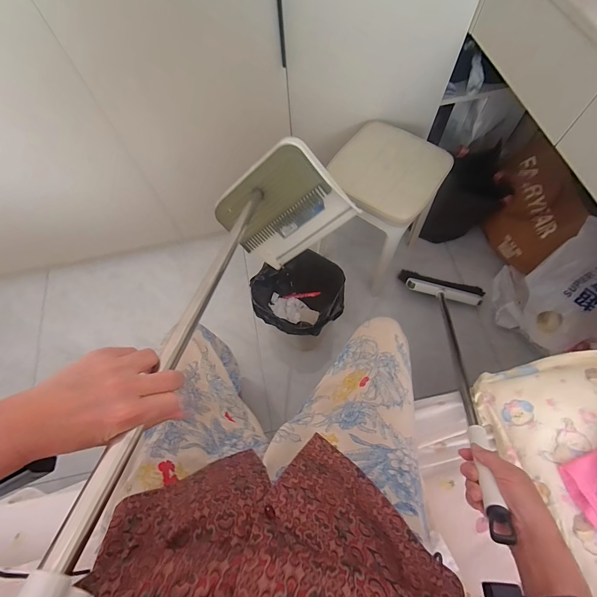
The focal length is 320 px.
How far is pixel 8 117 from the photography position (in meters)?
1.106

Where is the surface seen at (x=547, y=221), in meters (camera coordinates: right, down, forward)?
(0.788, -0.243, 1.010)

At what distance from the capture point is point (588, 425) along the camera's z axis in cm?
48.4

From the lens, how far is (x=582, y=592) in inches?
12.54

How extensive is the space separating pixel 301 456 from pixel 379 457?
0.114 meters

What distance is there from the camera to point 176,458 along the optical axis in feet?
1.520

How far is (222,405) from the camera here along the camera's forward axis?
1.840ft

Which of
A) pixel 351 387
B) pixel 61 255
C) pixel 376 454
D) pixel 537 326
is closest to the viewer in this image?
pixel 376 454

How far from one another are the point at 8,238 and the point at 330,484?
1.892 metres

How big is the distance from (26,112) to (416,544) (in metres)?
1.599

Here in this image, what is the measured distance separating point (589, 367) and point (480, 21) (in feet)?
2.593

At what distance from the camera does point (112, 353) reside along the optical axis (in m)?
0.297

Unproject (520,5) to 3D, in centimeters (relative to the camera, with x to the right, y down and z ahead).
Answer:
(44.5, -58.7, 63.9)

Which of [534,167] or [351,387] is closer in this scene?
[351,387]

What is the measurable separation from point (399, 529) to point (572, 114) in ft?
2.497

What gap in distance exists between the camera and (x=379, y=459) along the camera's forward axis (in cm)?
44.6

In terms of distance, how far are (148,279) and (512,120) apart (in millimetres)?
1508

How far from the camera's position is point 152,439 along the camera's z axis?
47.8 centimetres

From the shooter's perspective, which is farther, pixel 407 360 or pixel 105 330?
pixel 105 330

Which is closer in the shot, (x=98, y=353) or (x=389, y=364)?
(x=98, y=353)

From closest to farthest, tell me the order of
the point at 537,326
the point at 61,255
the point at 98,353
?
the point at 98,353, the point at 537,326, the point at 61,255

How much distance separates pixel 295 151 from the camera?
631 mm

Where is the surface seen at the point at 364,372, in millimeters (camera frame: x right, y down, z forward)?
(110, 123, 532)
